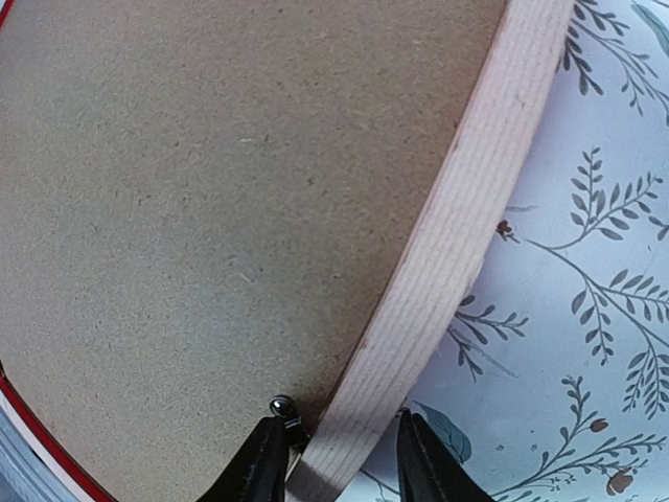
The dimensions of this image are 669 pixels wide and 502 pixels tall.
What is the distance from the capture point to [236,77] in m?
0.094

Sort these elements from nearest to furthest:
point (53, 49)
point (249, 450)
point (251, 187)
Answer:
1. point (249, 450)
2. point (251, 187)
3. point (53, 49)

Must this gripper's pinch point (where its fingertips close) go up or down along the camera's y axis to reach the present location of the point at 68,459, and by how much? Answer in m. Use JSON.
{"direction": "down", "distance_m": 0.062}

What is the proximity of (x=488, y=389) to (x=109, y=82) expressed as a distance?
168mm

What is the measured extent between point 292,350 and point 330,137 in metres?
0.058

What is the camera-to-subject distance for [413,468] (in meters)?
0.079

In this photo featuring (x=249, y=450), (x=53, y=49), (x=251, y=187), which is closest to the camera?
(x=249, y=450)

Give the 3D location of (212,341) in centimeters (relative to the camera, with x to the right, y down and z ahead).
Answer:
(-3.7, 2.8, 10.1)

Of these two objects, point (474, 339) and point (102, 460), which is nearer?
point (474, 339)

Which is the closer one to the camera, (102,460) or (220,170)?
(220,170)

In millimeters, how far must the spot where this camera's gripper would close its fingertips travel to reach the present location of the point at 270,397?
23

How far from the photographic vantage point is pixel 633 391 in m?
0.080

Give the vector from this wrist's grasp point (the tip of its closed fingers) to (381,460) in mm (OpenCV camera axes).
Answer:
(13, 16, 7)

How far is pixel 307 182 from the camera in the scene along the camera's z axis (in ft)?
0.298

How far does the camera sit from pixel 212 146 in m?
0.097

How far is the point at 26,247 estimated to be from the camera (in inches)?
4.88

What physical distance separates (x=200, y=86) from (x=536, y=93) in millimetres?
95

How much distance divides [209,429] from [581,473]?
0.421 ft

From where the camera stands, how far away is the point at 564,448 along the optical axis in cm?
8.6

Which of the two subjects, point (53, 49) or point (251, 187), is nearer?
point (251, 187)

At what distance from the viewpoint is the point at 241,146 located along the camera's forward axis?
0.311ft

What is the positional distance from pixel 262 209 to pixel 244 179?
0.010 meters

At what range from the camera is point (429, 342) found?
0.260 ft

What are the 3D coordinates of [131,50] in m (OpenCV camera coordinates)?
(-0.076, -0.074, 0.103)

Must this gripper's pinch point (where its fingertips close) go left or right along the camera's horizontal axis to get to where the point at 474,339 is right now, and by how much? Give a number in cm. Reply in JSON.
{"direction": "right", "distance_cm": 3.7}

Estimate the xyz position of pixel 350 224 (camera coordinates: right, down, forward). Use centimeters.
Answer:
(0.4, -0.6, 8.9)
